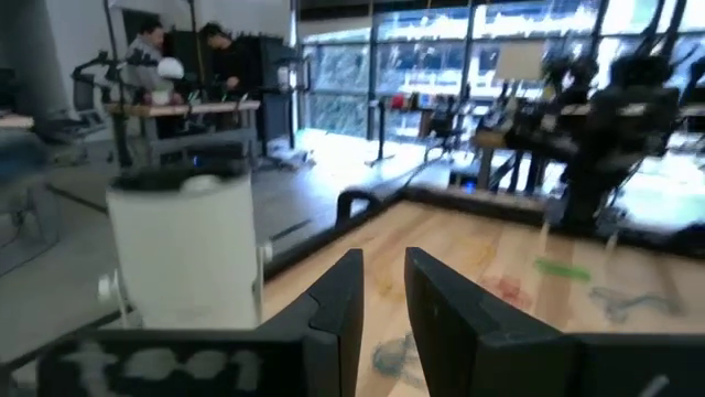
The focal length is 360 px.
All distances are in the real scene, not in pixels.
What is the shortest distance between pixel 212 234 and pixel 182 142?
335.4 cm

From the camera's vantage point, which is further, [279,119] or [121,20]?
[279,119]

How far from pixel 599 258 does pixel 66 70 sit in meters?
5.006

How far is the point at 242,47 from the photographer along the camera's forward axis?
3783mm

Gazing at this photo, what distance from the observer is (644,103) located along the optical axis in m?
0.465

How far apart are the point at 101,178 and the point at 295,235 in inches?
105.33

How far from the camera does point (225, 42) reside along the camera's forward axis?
11.677 feet

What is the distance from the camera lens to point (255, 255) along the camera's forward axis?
0.319 metres

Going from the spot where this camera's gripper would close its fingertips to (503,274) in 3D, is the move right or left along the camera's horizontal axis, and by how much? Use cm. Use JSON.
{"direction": "right", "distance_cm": 21.2}

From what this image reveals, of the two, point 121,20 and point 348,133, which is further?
point 348,133

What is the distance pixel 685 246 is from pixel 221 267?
727 millimetres

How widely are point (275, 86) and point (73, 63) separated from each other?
2149 millimetres

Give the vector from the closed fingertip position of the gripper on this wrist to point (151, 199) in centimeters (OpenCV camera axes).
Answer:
(-14.5, -2.1, 12.6)

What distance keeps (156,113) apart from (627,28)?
4.315 m

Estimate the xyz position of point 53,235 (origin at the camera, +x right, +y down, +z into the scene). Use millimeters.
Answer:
(-2185, 241, 2557)

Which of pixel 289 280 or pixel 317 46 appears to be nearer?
pixel 289 280

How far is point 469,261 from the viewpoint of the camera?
56.5 centimetres

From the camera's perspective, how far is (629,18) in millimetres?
3245

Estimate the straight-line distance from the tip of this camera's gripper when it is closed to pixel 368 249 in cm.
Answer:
49.1

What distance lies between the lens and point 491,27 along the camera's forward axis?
3.778 meters

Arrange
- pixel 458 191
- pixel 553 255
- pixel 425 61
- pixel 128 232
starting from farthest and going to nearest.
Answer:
pixel 425 61 → pixel 458 191 → pixel 553 255 → pixel 128 232

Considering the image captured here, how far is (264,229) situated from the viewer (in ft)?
8.927

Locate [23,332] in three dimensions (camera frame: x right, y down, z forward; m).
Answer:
(-1.518, 0.597, 1.620)

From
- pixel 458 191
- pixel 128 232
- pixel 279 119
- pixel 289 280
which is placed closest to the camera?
pixel 128 232

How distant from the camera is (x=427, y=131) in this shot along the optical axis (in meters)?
4.031

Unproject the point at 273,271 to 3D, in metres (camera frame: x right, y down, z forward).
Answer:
(-0.115, 0.099, 0.506)

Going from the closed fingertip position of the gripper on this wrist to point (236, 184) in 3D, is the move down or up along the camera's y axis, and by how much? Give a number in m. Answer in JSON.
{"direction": "up", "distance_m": 0.032}
